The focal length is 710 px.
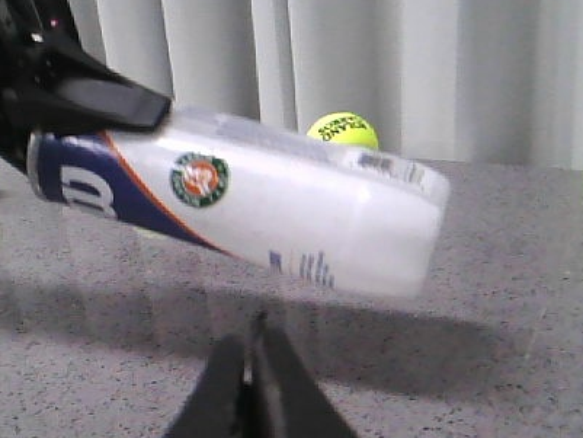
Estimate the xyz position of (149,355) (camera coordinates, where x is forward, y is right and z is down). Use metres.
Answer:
(0.432, -0.086, 0.082)

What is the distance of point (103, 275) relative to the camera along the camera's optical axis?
53.5cm

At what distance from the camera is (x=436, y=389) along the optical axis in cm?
38.5

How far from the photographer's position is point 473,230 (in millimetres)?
557

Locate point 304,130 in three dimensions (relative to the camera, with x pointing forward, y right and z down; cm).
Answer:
(77.0, 1.4, -9.6)

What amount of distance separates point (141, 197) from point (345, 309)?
0.583 feet

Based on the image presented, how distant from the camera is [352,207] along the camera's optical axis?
0.32 m

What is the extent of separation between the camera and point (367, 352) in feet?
1.38

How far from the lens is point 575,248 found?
520 millimetres

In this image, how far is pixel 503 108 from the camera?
2.260ft

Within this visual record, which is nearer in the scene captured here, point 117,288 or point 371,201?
point 371,201

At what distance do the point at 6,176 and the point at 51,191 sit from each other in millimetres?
454

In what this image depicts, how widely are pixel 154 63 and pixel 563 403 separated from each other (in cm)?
61.0

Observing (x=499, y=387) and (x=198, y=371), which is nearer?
(x=499, y=387)

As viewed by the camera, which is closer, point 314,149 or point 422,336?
point 314,149

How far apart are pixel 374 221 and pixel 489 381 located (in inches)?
5.08

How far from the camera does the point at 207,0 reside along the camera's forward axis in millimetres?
765

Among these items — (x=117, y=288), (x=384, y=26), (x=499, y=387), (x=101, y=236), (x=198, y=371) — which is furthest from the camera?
(x=384, y=26)

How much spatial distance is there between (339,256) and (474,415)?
11.3 centimetres

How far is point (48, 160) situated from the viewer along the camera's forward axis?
1.145ft

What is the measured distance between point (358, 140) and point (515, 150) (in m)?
0.17

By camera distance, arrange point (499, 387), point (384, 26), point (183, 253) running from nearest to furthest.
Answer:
point (499, 387)
point (183, 253)
point (384, 26)

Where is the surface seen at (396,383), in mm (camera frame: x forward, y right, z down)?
(392, 55, 87)
